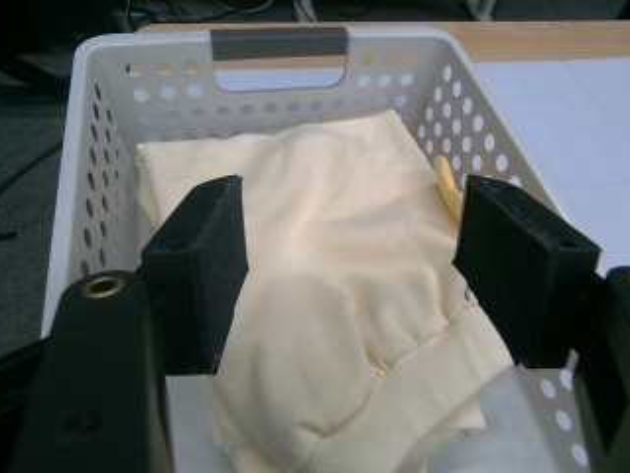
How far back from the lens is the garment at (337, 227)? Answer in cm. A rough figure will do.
Roughly 22 cm from the viewpoint.

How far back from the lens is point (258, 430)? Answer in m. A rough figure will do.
Maybe 0.16 m.

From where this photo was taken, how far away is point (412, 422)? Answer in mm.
Maybe 163 mm.

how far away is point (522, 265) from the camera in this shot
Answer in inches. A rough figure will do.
I'd estimate 3 in.

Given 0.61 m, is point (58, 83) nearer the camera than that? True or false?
False.

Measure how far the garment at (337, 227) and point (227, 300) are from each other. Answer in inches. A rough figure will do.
Close to 5 in.

